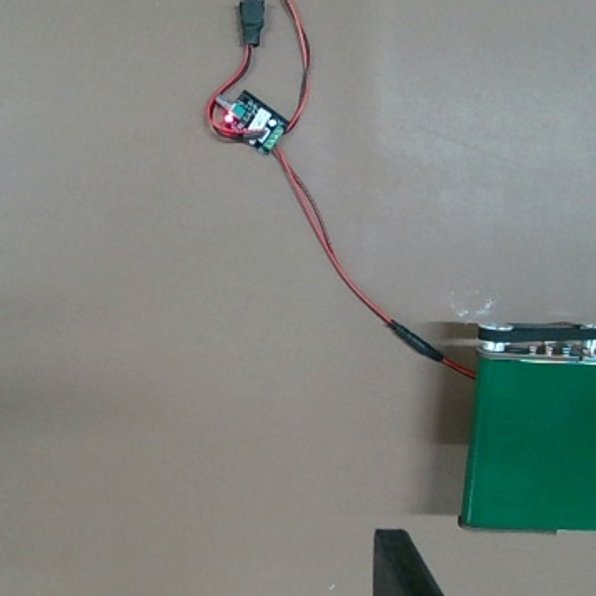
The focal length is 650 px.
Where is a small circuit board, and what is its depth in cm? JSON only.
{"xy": [247, 114], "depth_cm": 55.3}
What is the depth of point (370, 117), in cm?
56.7
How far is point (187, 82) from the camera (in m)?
0.559
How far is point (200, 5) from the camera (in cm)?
55.0
